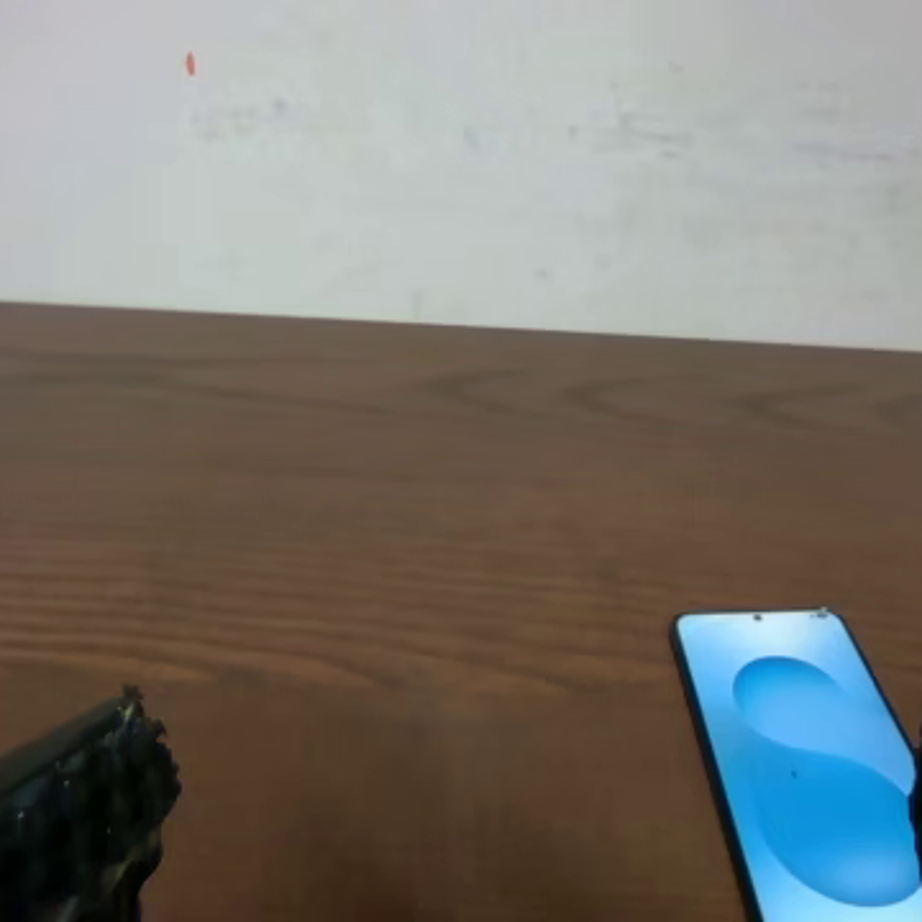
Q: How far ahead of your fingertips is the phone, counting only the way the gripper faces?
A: 14.7 centimeters
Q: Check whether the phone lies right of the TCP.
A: Yes
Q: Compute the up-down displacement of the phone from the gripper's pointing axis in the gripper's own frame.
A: Down: 15.2 centimeters
